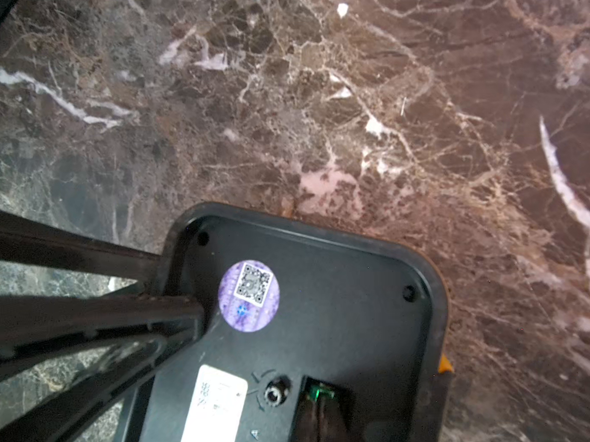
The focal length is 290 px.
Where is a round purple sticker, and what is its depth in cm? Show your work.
Location: (249, 286)
Opposite edges: (218, 296), (279, 296)
Size in pixels = 279 - 218 = 61 px
Actual size ≈ 2.2 cm
Depth = focal length × actual size / size in pixels = 290 × 2.2 / 61 = 10.5 cm
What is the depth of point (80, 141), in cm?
17.0
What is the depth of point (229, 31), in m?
0.16
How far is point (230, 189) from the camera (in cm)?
14.7
